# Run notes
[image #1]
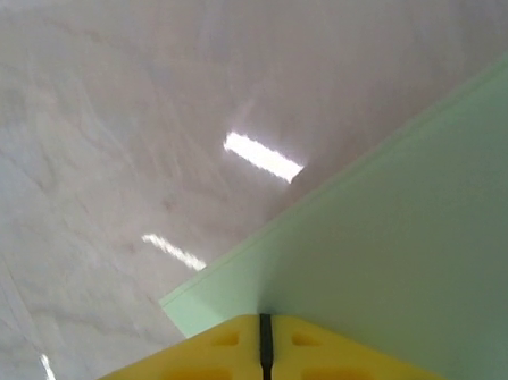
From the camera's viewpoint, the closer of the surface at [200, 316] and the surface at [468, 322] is the surface at [468, 322].
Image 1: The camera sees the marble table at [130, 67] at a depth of 8.1 cm.
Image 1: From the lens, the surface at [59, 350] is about 14.0 cm away.
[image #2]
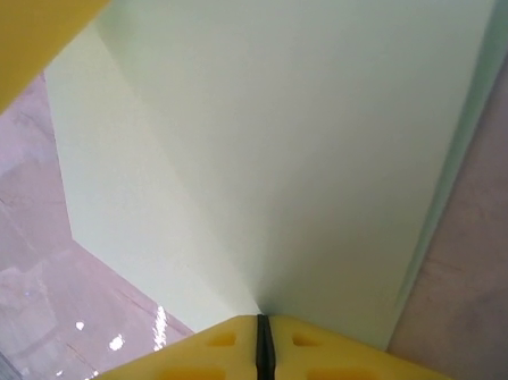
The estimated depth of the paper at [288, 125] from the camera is 6.8 cm.
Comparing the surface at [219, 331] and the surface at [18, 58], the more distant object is the surface at [219, 331].
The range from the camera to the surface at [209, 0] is 6.7 cm.
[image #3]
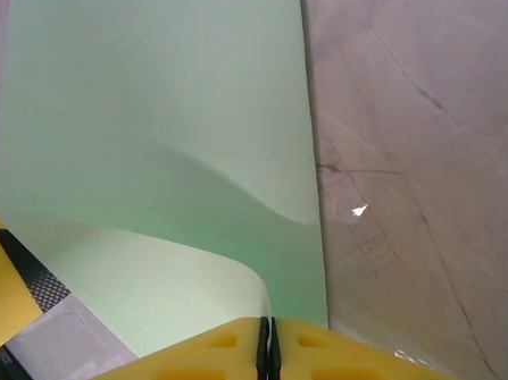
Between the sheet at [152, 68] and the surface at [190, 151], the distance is 2.0 cm.
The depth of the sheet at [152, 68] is 9.6 cm.
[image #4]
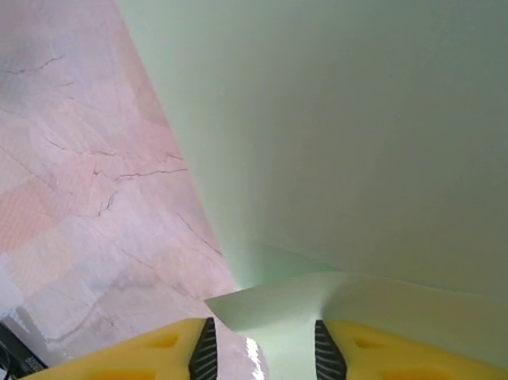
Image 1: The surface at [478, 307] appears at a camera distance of 7.0 cm.
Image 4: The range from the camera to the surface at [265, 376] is 12.1 cm.
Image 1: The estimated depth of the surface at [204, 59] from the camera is 7.4 cm.
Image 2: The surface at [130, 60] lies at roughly 8.5 cm from the camera.
